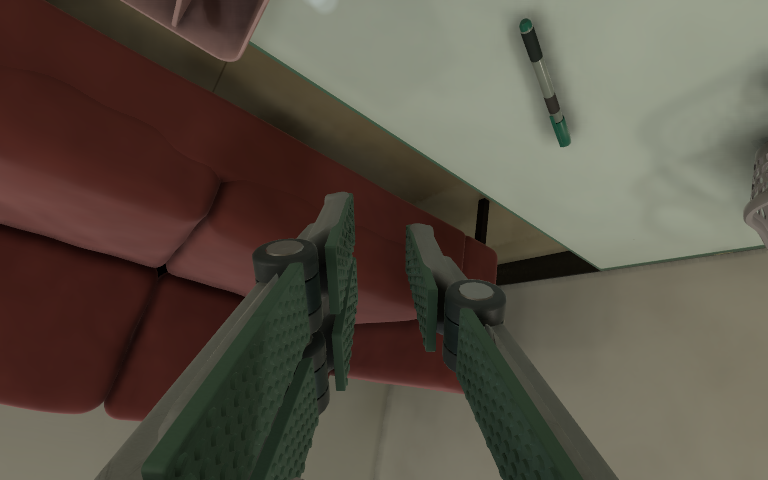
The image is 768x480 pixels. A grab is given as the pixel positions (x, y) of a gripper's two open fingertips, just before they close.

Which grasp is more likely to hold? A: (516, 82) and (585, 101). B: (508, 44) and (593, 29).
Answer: A

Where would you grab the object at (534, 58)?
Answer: [[529, 90], [568, 79]]

